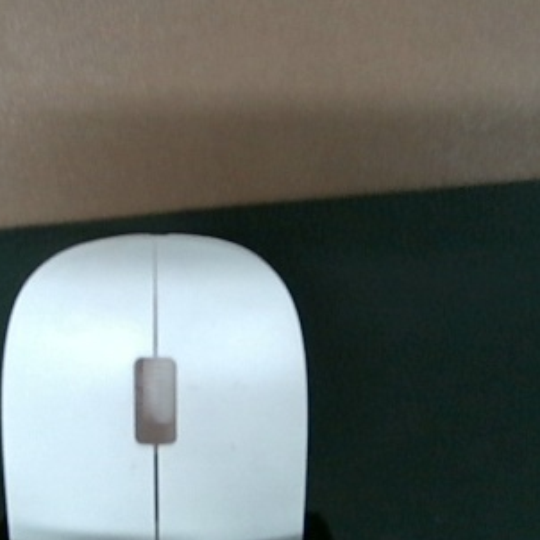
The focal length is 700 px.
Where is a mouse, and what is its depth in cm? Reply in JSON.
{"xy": [154, 372], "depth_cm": 12.6}
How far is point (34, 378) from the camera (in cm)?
12.6
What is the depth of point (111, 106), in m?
0.152
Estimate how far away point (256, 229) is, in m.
0.158
